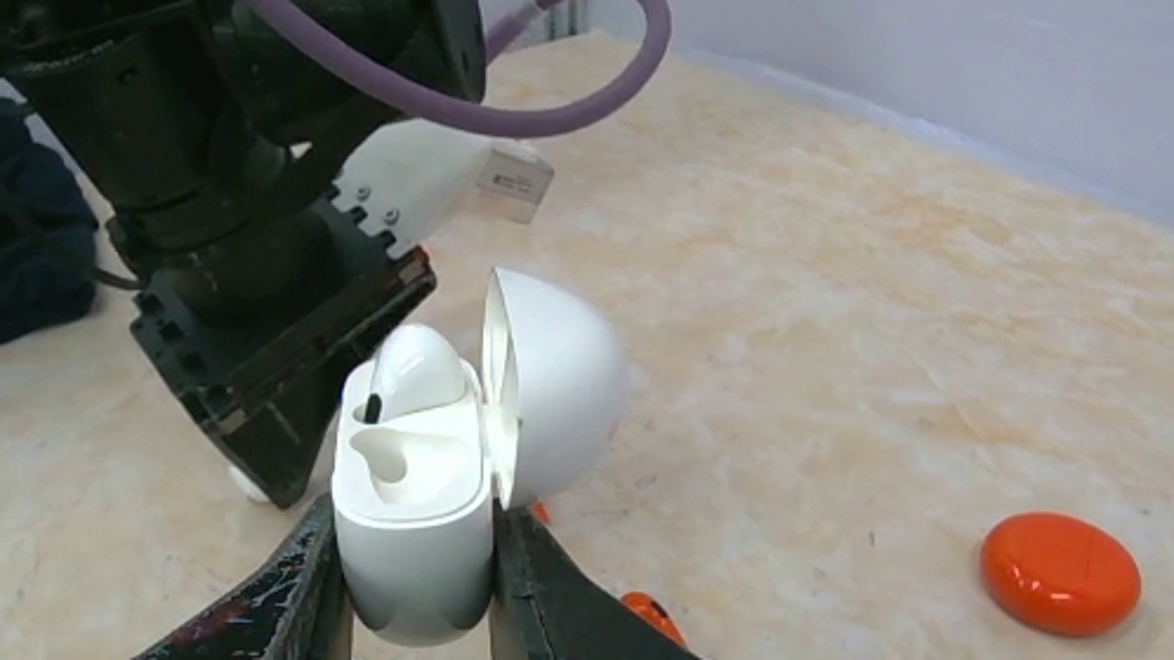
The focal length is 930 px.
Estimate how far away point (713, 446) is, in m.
0.408
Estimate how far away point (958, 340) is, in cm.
45.9
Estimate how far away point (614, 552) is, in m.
0.364
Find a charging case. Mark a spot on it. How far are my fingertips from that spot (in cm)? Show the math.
Where the fingertips would meet: pixel (434, 517), depth ≈ 14.9 cm
Charging case: pixel (508, 432), depth ≈ 11.4 cm
Forward = object depth - fingertip depth = 11.4 - 14.9 = -3.5 cm
Right of the fingertips ≈ 1.0 cm
Down from the fingertips ≈ -1.5 cm
Distance = sqrt(forward^2 + right^2 + down^2) = sqrt((-3.5)^2 + 1.0^2 + (-1.5)^2) = 3.9 cm
